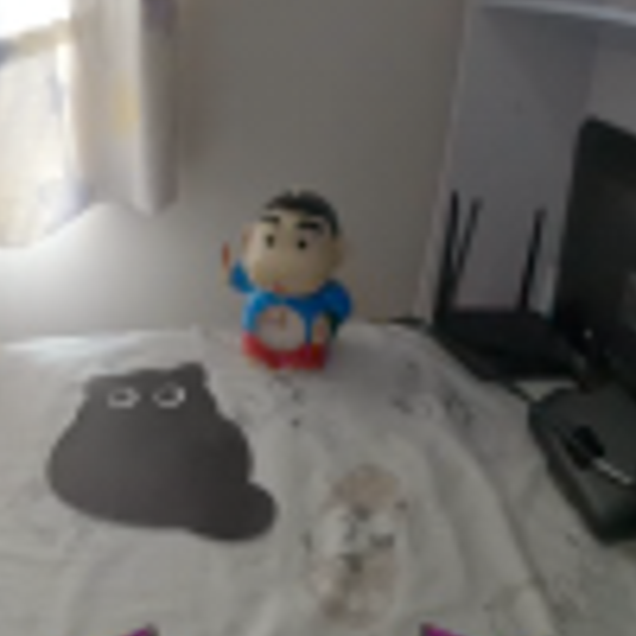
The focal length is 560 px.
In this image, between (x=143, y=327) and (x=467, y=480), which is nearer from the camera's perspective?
(x=467, y=480)

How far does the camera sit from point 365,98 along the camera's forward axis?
35.17 inches

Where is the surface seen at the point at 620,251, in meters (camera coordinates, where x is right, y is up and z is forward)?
(0.345, 0.091, 0.571)

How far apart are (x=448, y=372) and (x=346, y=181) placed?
0.391m

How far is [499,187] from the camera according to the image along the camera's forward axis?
98.0 centimetres

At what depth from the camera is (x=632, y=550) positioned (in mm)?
515

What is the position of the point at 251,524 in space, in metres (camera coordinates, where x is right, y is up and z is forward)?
(-0.063, -0.194, 0.498)

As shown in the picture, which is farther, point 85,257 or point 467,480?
point 85,257

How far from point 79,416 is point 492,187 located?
794 millimetres

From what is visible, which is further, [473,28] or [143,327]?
[143,327]

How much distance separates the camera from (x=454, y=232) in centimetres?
77.3

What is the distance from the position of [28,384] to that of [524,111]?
2.997 feet

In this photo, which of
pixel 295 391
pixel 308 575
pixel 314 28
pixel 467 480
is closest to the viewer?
pixel 308 575

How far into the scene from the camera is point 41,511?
0.472 metres

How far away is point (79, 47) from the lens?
0.739 meters

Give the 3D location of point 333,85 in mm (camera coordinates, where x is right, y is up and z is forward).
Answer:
(29, 392, 875)

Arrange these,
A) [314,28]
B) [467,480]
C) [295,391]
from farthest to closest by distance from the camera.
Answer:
[314,28] → [295,391] → [467,480]

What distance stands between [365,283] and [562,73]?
0.568 m

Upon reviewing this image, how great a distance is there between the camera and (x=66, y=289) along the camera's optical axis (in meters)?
0.955

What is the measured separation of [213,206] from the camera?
941 millimetres

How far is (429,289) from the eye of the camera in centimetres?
104.4

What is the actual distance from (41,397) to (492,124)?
2.750 ft

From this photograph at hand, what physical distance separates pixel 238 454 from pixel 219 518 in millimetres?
90
